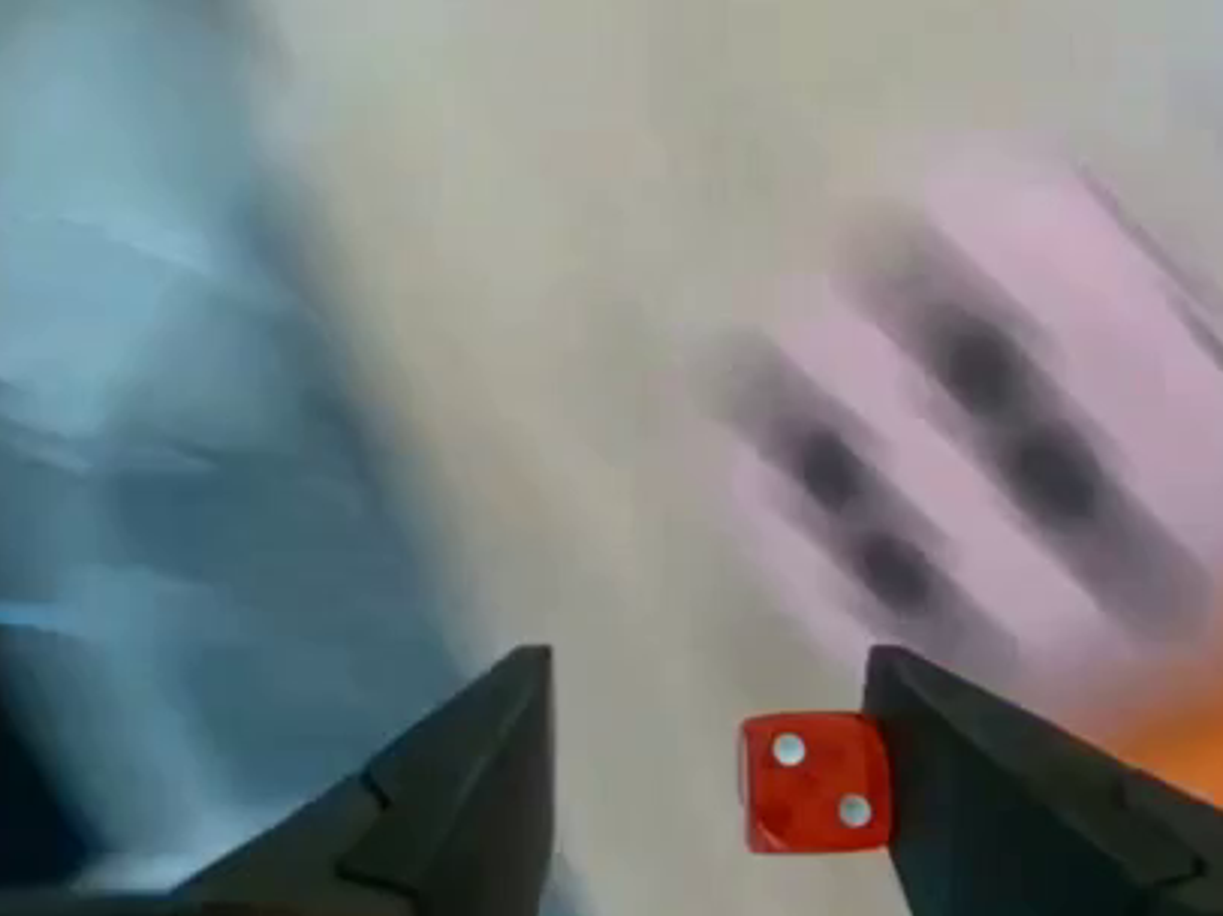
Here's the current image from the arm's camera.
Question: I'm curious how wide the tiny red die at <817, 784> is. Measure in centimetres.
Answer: about 1.5 centimetres

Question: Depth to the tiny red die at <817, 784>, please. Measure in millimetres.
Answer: about 94 millimetres

